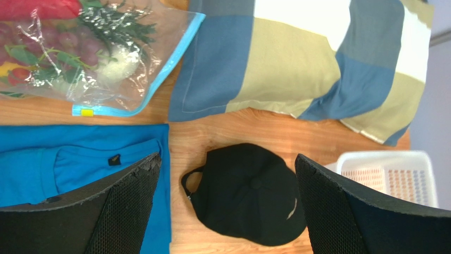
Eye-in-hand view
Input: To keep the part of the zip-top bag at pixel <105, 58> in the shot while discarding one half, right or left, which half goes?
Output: right
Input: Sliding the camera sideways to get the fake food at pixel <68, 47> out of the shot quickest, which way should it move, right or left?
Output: right
